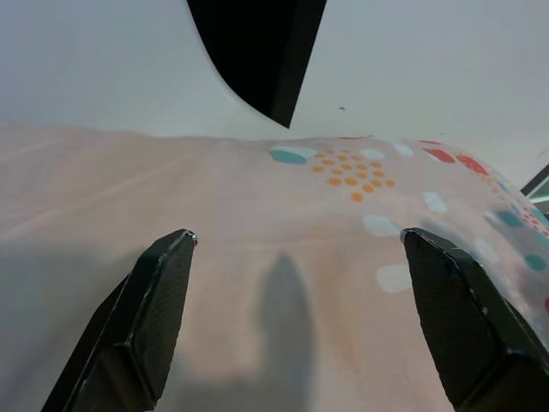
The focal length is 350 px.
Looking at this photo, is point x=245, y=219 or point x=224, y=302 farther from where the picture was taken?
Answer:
Point x=245, y=219.
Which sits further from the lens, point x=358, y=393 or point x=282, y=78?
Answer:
Point x=282, y=78.
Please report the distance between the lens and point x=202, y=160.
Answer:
8.8 in.
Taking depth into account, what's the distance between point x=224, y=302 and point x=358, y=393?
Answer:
2.6 in.
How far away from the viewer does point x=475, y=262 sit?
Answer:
3.3 in.
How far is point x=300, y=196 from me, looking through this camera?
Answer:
8.4 in.
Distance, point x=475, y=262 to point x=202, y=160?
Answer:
6.9 in.
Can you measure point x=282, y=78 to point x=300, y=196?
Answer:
12.4 in.
